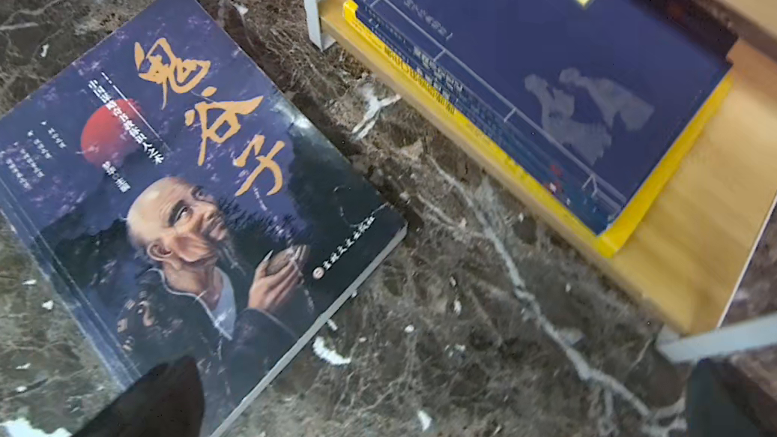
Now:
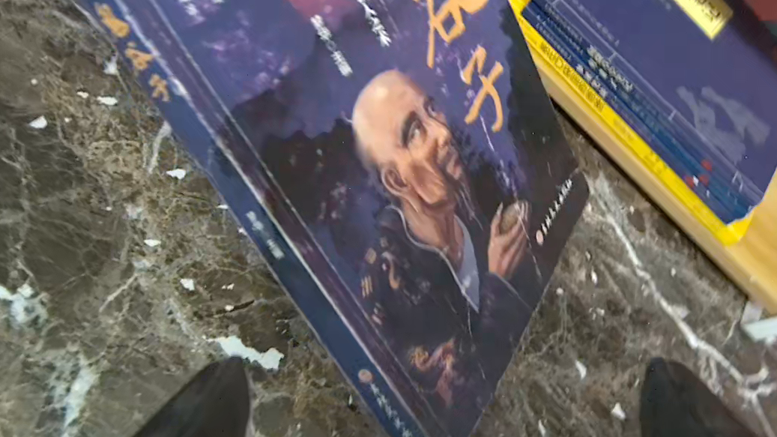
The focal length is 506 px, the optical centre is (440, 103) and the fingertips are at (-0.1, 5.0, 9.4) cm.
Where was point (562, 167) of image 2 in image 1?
[360, 207]
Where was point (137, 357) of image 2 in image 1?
out of view
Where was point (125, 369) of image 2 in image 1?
out of view
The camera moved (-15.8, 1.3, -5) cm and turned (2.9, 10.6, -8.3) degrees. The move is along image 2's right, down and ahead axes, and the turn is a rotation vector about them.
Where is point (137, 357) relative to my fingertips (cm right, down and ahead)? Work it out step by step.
Same point in image 1: out of view, so can't triangulate
Depth by eye ≈ 22.2 cm
Right of the camera ≈ -13.3 cm
Down from the camera ≈ 10.4 cm
From the fingertips = (right, down, depth) - fingertips = (-13.3, 10.4, 22.2) - (-0.1, 5.0, 9.4) = (-13.2, 5.4, 12.8) cm
Between the fingers? no
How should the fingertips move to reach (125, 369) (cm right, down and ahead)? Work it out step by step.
Same point in image 1: out of view, so can't triangulate
Depth by eye ≈ 21.8 cm
Right of the camera ≈ -13.6 cm
Down from the camera ≈ 10.7 cm
From the fingertips = (right, down, depth) - fingertips = (-13.6, 10.7, 21.8) - (-0.1, 5.0, 9.4) = (-13.5, 5.7, 12.4) cm
Between the fingers? no
